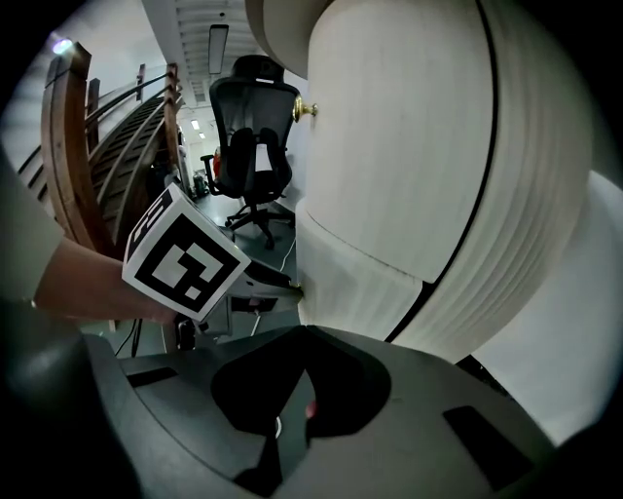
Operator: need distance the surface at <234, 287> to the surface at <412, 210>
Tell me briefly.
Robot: Straight line: 14.5 centimetres.
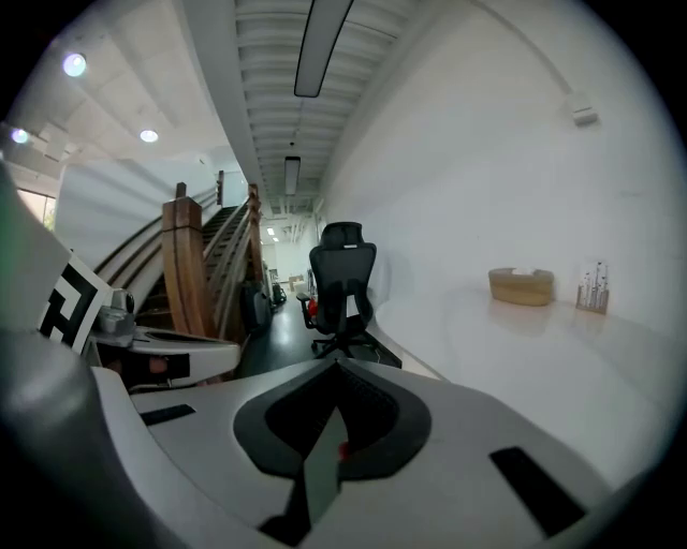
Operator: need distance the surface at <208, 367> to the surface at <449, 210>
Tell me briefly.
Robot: Straight line: 91.8 centimetres.
